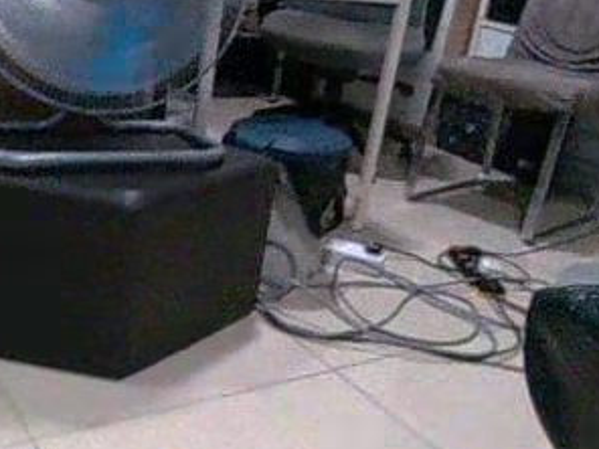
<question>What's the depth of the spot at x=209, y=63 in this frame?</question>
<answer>Approximately 1261mm</answer>
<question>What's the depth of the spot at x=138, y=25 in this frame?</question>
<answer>Approximately 1197mm</answer>
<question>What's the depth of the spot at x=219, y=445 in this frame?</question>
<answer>Approximately 1100mm</answer>
